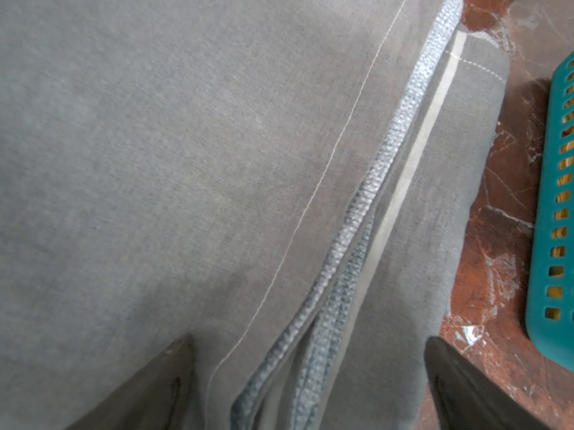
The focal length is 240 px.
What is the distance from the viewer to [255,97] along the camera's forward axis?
0.355ft

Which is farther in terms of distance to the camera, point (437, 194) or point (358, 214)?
point (437, 194)

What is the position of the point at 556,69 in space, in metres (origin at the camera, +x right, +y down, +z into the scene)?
(0.197, -0.100, 0.158)

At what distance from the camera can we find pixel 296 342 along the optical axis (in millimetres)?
89

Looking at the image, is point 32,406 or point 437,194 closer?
point 32,406

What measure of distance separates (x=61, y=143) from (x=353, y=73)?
0.122 meters

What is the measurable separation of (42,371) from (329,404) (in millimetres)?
98

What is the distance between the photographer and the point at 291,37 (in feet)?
0.373

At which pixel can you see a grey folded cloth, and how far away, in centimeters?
(131, 167), 9.8 centimeters

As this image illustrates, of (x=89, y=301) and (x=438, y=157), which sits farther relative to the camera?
(x=438, y=157)

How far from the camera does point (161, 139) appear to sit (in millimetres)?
101

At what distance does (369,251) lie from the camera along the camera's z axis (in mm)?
110

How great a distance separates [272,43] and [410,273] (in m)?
0.120

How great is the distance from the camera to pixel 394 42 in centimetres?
11.5

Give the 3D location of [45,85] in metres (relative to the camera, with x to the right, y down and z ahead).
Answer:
(-0.089, -0.045, 0.097)

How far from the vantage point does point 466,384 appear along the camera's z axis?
66 mm

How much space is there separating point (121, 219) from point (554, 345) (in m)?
0.203

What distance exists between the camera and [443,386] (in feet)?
0.257
